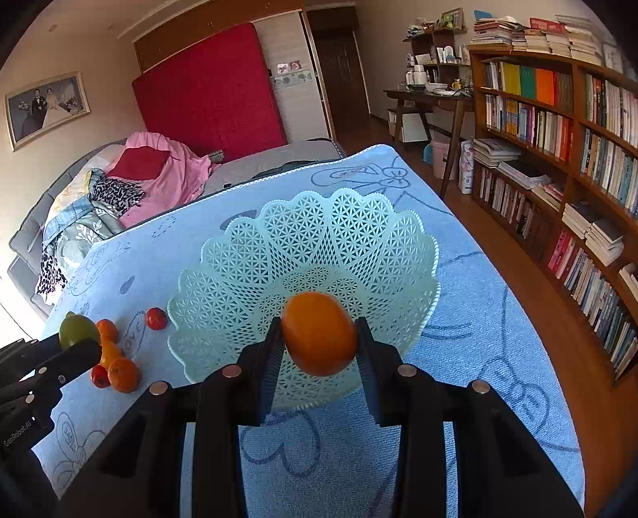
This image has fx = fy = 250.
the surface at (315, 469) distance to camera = 117 mm.
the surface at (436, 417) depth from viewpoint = 53 mm.
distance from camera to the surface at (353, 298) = 211 mm.
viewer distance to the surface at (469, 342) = 160 mm.
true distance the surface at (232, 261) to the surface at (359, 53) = 5547 mm.
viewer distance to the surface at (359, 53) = 3738 mm.
